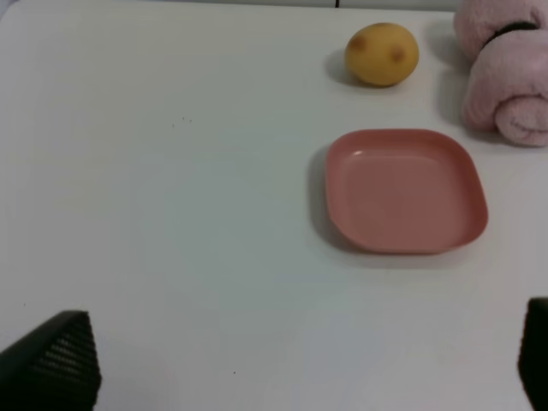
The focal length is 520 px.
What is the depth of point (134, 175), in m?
0.468
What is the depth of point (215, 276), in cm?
40.4
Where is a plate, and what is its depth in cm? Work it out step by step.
Pixel: (403, 191)
Edge pixels: (326, 191), (483, 191)
Span in pixels = 483 - 326 = 157 px
Physical span ~ 13.4 cm
Depth = focal length * physical span / span in pixels = 520 * 13.4 / 157 = 44.4 cm
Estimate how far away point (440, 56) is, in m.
0.599
